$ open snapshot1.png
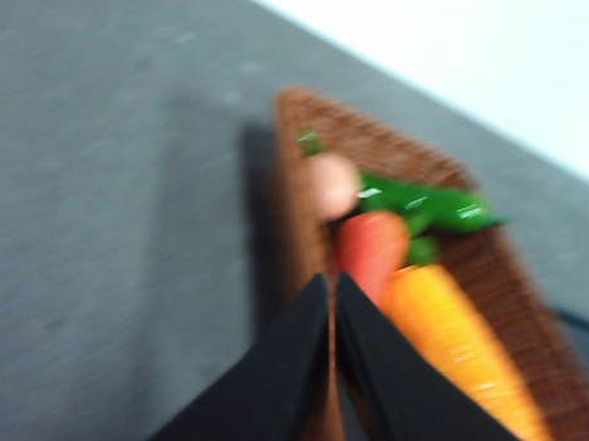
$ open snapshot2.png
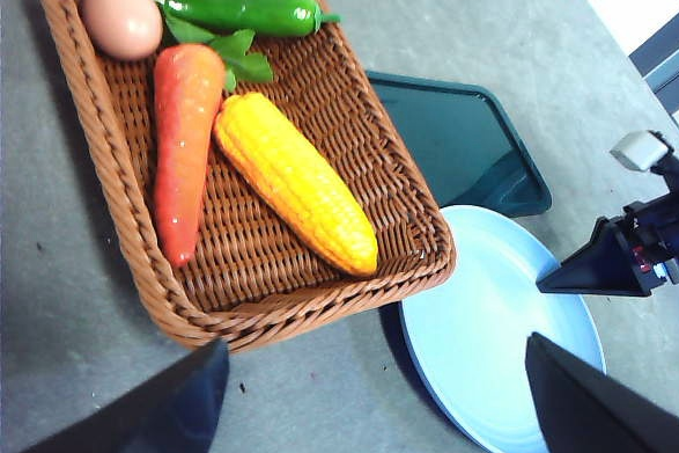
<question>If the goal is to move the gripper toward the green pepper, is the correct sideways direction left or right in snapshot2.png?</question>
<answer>Left.</answer>
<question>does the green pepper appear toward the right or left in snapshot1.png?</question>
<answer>Right.</answer>
